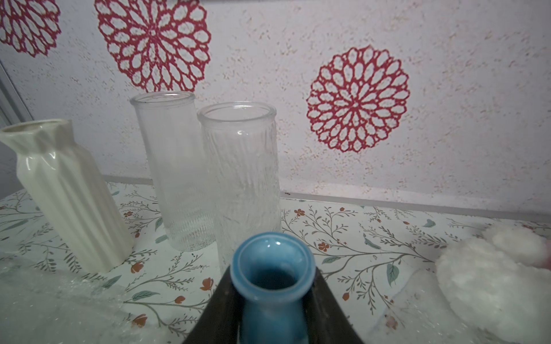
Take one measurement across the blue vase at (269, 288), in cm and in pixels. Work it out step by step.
Physical size ≈ 2.9 cm
Edges: (235, 288), (310, 288)
Size in the image = 310 − 235 = 75 px
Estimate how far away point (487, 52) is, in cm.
28.9
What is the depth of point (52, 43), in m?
0.364
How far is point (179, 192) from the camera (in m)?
0.261
